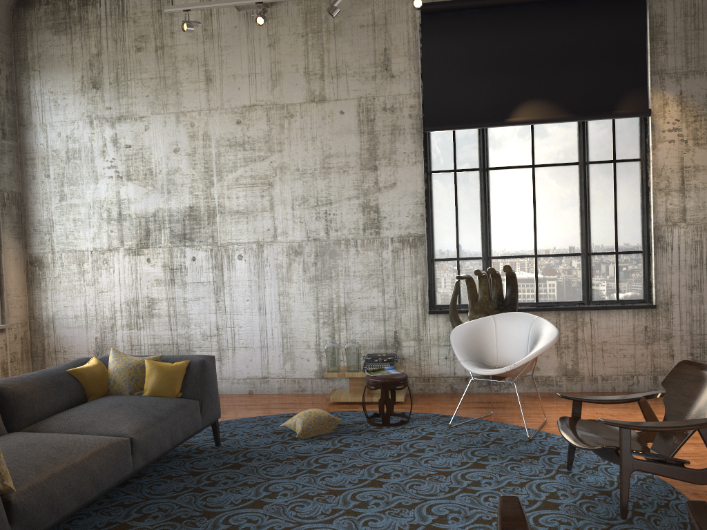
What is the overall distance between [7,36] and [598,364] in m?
8.28

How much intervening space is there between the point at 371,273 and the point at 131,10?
14.5 ft

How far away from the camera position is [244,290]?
24.7ft

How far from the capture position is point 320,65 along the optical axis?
728 cm

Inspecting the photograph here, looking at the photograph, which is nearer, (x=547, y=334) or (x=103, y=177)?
(x=547, y=334)

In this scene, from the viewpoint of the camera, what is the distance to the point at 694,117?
6.68 metres

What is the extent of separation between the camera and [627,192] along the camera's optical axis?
6916 mm

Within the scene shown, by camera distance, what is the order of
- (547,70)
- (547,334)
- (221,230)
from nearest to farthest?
(547,334)
(547,70)
(221,230)

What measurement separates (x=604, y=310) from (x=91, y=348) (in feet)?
20.7

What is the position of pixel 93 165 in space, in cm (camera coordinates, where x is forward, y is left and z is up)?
(776, 330, 151)

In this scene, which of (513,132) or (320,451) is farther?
(513,132)

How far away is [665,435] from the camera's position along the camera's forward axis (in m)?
4.07

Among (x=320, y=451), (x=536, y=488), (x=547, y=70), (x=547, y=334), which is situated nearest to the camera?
(x=536, y=488)

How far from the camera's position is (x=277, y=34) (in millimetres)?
7339

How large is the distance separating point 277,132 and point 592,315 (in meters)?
4.26

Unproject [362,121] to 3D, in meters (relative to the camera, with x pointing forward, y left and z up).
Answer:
(7.23, -0.10, 1.93)

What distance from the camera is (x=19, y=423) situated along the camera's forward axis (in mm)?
4171

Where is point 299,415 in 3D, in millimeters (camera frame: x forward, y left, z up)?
(5663, 502, -1207)

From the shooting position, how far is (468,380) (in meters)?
7.16

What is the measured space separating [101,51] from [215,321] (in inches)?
145

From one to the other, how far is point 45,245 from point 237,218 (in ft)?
8.57

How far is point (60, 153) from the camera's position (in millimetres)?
7817

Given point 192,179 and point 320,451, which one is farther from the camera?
point 192,179
